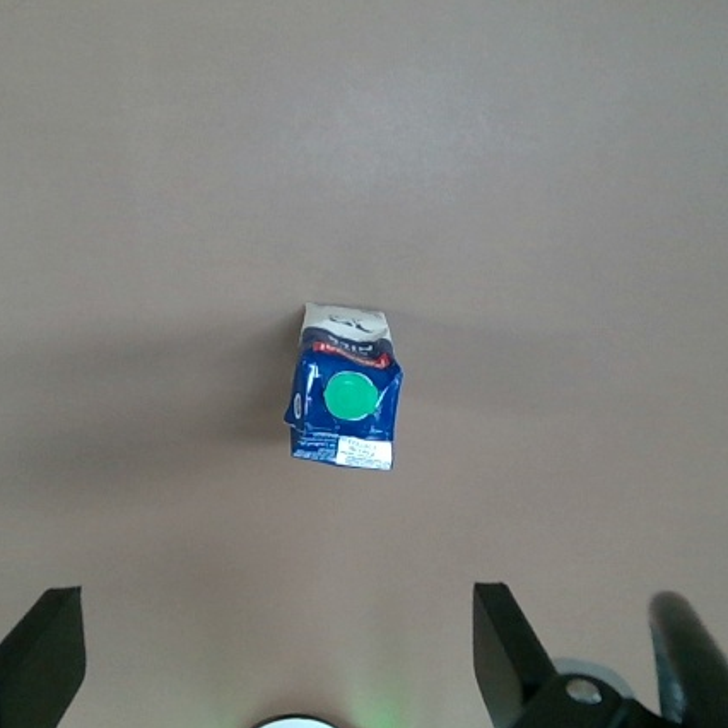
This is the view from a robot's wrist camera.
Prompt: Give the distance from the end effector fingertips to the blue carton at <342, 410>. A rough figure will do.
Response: 28 centimetres

